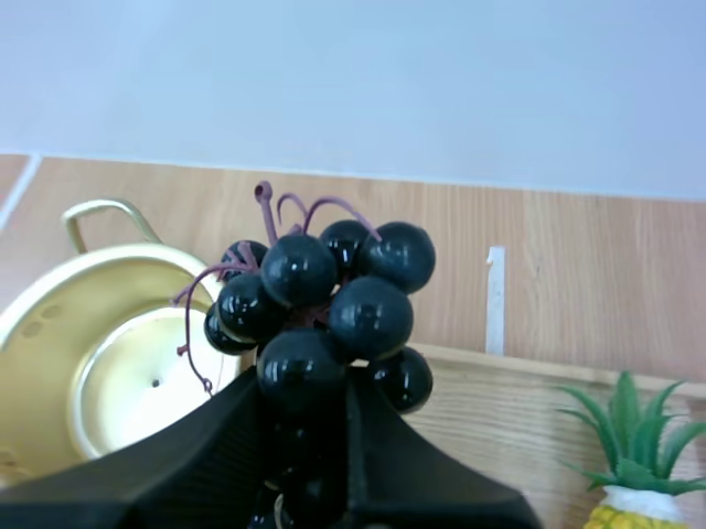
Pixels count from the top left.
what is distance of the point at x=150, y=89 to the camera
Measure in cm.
Around 32 centimeters.
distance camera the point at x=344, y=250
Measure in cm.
About 13 centimeters from the camera.
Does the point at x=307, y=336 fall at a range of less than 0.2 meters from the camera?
Yes.
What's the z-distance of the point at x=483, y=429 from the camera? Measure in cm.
It's about 27 centimeters away.
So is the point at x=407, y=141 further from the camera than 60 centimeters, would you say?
No.
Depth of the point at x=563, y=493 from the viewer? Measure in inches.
Maybe 10 inches.
